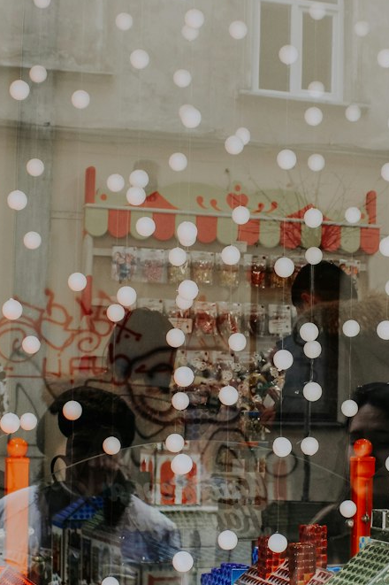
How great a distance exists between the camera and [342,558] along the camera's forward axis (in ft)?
6.08

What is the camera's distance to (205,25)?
187 centimetres

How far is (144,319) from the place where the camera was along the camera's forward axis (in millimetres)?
1787

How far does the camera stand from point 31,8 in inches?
70.8

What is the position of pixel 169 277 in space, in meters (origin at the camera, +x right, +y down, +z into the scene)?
(-0.04, -0.02, 1.80)

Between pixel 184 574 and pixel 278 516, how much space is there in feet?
0.59

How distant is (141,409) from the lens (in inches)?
70.1

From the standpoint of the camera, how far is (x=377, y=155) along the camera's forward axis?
6.28 feet

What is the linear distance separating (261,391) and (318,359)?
0.37ft

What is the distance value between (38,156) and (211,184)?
0.28 m

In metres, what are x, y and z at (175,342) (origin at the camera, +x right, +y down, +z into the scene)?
(-0.03, 0.08, 1.80)

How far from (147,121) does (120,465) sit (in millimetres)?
542

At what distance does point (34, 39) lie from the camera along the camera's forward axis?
1.80 meters

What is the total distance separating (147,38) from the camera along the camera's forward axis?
1.85m

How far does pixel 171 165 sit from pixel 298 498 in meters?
0.57

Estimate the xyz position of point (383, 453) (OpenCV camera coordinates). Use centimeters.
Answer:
(31, 27, 188)

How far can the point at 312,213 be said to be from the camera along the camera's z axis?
1871mm

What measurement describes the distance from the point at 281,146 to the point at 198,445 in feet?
1.65
